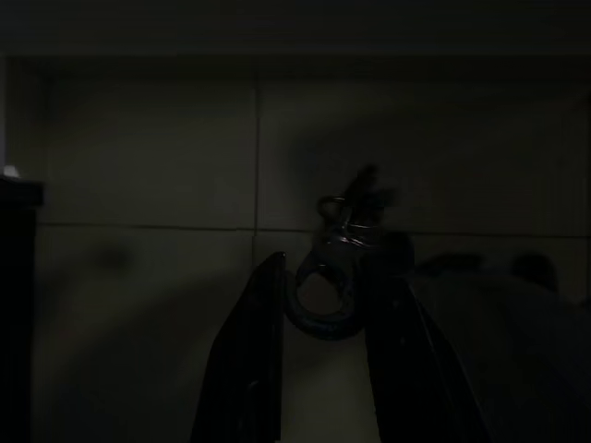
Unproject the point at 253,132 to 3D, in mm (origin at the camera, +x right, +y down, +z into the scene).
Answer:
(-75, -153, 640)

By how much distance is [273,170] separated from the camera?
628mm

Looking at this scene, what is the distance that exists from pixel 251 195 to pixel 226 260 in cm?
11.8

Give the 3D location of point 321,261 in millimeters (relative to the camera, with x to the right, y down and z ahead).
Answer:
(7, 12, 108)

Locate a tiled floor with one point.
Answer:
[138, 278]

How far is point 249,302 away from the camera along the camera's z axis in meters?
0.08

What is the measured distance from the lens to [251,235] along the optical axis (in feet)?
2.04

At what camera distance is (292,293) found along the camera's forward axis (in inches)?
3.92

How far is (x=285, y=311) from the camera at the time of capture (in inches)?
3.83

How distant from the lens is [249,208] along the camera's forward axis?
624mm

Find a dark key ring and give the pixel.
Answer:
(323, 309)

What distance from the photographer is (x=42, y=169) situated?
0.67 m

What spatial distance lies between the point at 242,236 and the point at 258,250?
35 millimetres

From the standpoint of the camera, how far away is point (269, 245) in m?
0.62
